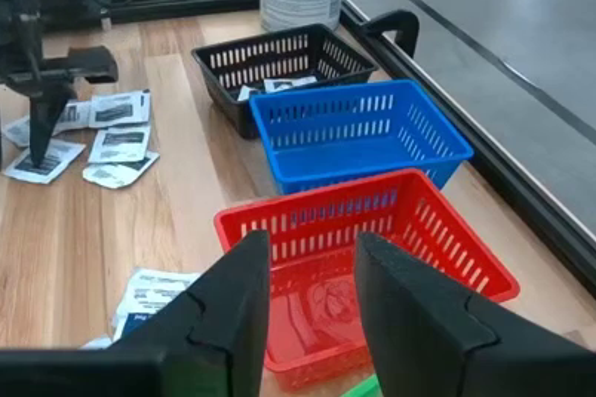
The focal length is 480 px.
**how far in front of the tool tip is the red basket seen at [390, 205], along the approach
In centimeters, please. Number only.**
22.1

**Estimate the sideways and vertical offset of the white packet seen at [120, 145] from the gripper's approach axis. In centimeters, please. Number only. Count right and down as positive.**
[-14.7, 8.3]

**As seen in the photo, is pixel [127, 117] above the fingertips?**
yes

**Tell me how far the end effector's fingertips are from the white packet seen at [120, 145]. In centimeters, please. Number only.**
36.8

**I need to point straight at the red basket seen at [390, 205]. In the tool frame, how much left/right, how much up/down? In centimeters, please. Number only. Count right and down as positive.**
[7.8, 9.4]

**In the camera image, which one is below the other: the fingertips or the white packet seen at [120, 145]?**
the fingertips

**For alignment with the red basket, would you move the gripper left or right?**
right

